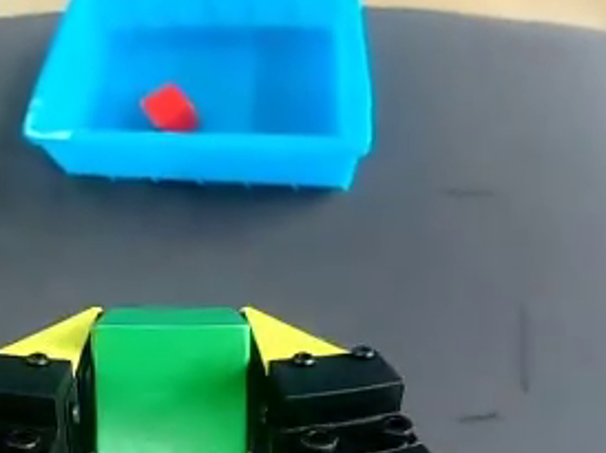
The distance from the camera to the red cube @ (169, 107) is 32 centimetres.
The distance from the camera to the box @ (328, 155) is 29 centimetres.
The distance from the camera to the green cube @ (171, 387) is 9 centimetres.
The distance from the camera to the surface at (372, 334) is 31 centimetres.
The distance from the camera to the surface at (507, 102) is 37 centimetres.
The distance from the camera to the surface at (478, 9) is 134 centimetres.
